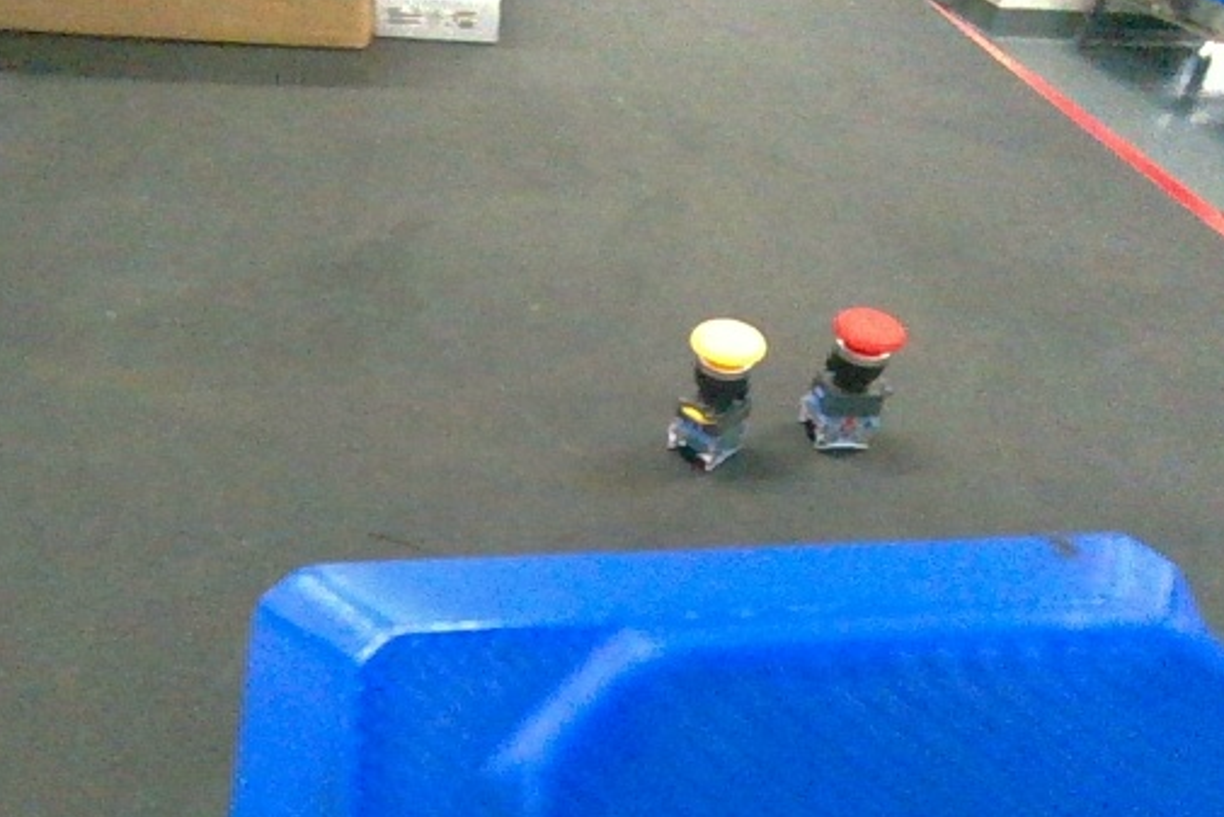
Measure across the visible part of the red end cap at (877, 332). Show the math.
Real size ≈ 3.9 cm
Endpoints: (834, 332), (905, 332)
Apparent size = 905 - 834 = 71 px
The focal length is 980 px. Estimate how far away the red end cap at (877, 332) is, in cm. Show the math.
Depth = focal length × real size / apparent size = 980 × 3.9 / 71 = 53.8 cm
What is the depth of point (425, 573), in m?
0.081
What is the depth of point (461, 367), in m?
0.629
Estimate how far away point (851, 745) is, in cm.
6.1
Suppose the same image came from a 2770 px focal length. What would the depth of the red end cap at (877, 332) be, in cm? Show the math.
Depth = focal length × real size / apparent size = 2770 × 3.9 / 71 = 152.2 cm
